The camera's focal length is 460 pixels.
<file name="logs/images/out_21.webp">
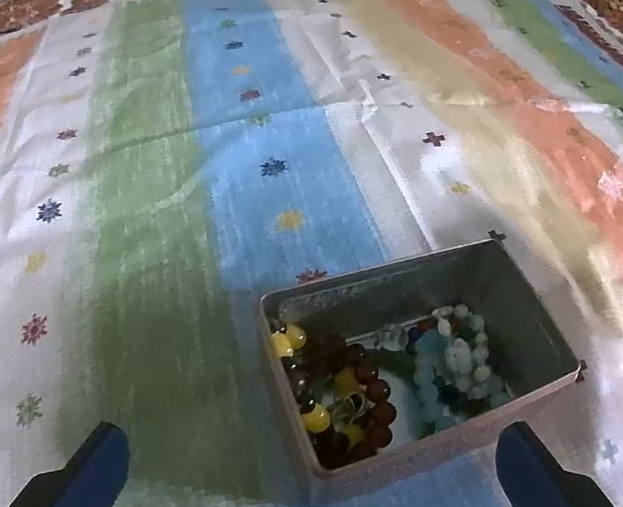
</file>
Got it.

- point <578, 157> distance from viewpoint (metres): 0.41
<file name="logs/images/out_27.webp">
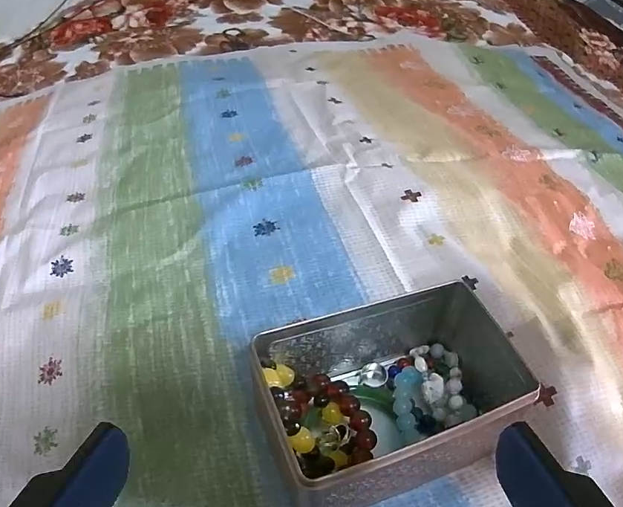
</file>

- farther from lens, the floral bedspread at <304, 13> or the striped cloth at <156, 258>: floral bedspread
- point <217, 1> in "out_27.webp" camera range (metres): 0.87
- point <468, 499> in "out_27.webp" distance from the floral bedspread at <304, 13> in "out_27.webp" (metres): 0.91
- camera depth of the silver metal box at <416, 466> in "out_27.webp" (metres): 0.21
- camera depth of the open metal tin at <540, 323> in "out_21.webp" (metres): 0.22
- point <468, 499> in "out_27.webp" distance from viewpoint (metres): 0.23
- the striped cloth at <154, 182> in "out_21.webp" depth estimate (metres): 0.36
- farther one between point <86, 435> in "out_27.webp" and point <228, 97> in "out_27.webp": point <228, 97> in "out_27.webp"
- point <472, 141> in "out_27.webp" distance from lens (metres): 0.54
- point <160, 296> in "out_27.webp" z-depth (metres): 0.35
